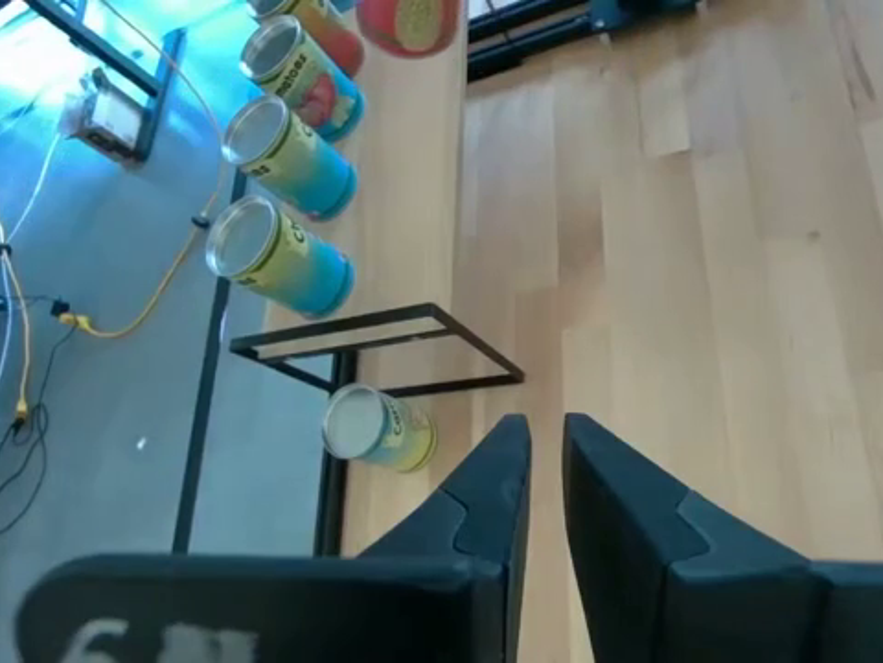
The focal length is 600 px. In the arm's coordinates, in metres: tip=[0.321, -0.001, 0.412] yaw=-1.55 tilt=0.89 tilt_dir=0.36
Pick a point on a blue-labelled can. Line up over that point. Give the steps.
Blue-labelled can: at (263, 251)
Spot straight below the gripper: (715, 593)
Error right in the picture ≈ -0.261 m
Error up in the picture ≈ 0.226 m
Picture right, in the arm's axes = (cos(yaw), sin(yaw)) = (cos(-1.55), sin(-1.55)) = (0.021, -1.000)
Picture up, in the arm's axes = (-sin(yaw), cos(yaw)) = (1.000, 0.021)
Move = error right × picture right + error up × picture up = -0.261 × (0.021, -1.000) + 0.226 × (1.000, 0.021) = (0.221, 0.266) m
New position = tip + move = (0.321, -0.001) + (0.221, 0.266) = (0.542, 0.265) m
Distance to move = √(0.221² + 0.266²) = 0.346 m
Already lined up (within 0.02 m)? 0.346 ≥ 0.02, so no
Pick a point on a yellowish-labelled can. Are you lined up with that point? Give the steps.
Yellowish-labelled can: at (378, 430)
Spot straight below the gripper: (715, 593)
Error right in the picture ≈ -0.251 m
Error up in the picture ≈ 0.134 m
Picture right, in the arm's axes = (cos(yaw), sin(yaw)) = (cos(-1.55), sin(-1.55)) = (0.021, -1.000)
Picture up, in the arm's axes = (-sin(yaw), cos(yaw)) = (1.000, 0.021)
Move = error right × picture right + error up × picture up = -0.251 × (0.021, -1.000) + 0.134 × (1.000, 0.021) = (0.129, 0.254) m
New position = tip + move = (0.321, -0.001) + (0.129, 0.254) = (0.450, 0.253) m
Distance to move = √(0.129² + 0.254²) = 0.285 m
Lined up (within 0.02 m)? 0.285 ≥ 0.02, so no
